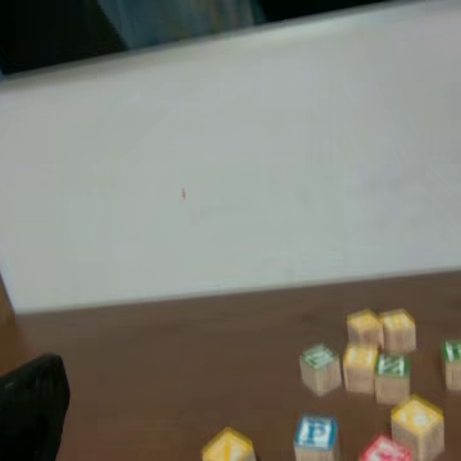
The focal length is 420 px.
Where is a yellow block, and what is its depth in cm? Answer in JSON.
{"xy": [416, 414], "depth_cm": 32.6}
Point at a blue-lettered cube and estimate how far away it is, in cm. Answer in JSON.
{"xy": [316, 433], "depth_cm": 32.3}
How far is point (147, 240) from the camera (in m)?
0.658
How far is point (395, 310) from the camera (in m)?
0.537
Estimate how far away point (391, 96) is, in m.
0.559
